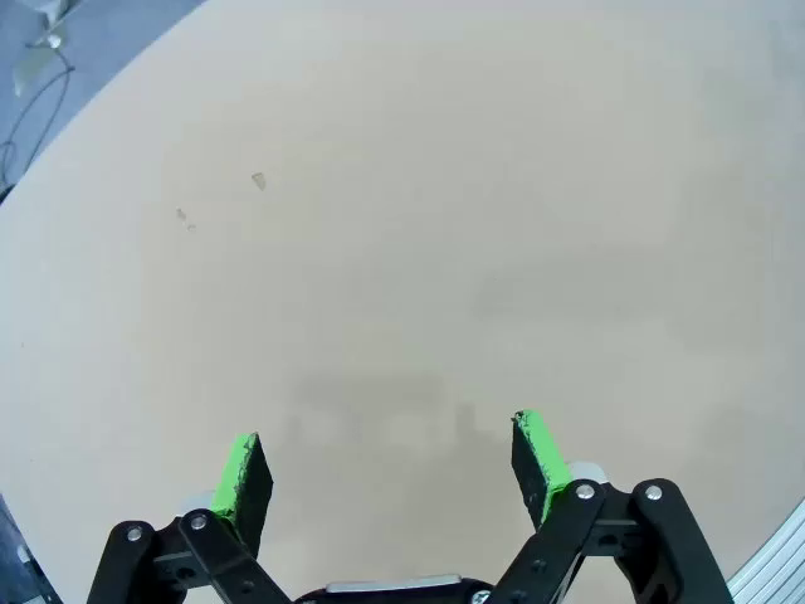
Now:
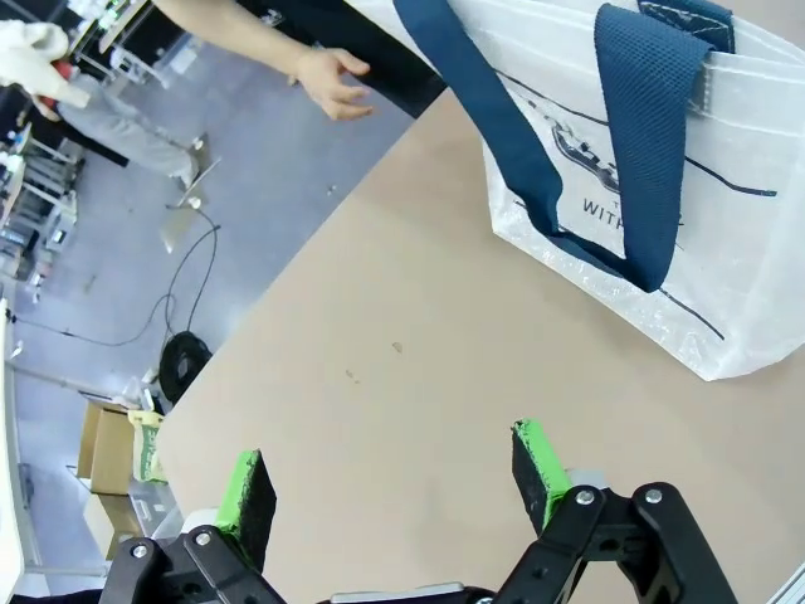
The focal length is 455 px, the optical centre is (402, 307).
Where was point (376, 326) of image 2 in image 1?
[237, 152]
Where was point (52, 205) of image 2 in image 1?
out of view
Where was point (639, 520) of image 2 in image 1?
on the gripper
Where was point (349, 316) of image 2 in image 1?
[199, 136]
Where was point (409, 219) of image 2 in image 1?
[313, 19]
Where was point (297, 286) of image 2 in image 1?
[136, 94]
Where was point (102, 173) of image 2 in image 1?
out of view
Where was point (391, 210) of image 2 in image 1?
[290, 6]
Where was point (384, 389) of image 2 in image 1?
[235, 245]
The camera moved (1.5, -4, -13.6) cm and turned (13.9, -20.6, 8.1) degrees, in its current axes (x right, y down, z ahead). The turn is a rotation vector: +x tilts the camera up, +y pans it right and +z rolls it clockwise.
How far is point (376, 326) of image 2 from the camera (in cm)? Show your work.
Match in image 1: (237, 152)
Lens distortion: too large to triangulate
Depth by eye: about 44.7 cm
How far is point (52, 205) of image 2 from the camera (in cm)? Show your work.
Match in image 1: out of view, so can't triangulate
Depth by eye: about 306.7 cm
